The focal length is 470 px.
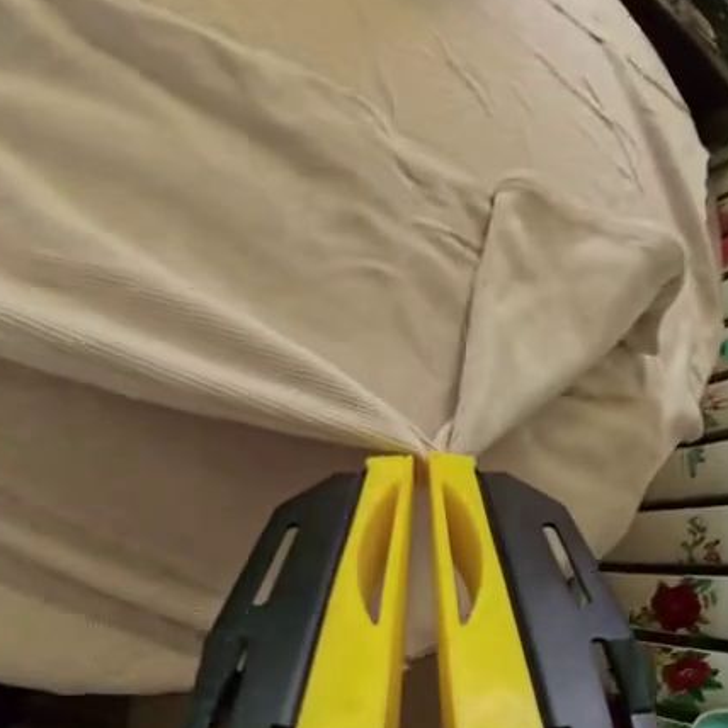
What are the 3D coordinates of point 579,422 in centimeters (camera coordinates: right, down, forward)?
(14.6, 3.6, 29.7)

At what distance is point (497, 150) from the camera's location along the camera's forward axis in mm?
338

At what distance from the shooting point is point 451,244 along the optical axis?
0.287 m

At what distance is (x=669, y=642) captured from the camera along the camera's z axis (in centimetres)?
59.9

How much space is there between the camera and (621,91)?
0.514 metres

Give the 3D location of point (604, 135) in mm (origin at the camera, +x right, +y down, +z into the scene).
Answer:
(245, -255, 443)

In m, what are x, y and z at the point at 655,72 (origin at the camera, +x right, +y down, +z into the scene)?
(0.455, -0.509, 0.625)

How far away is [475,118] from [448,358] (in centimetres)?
20.3

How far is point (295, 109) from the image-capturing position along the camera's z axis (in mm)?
261

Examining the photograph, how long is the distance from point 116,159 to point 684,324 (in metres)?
0.476

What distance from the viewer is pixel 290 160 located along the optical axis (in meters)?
0.258

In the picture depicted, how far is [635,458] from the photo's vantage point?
12.37 inches

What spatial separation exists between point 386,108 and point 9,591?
13.33 inches

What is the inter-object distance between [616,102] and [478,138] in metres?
0.312

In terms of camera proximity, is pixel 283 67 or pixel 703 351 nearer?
pixel 283 67

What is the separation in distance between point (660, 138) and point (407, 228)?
1.420ft

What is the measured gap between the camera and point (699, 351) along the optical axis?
40.5 cm

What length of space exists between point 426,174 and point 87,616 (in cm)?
30.0

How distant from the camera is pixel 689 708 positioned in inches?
19.43
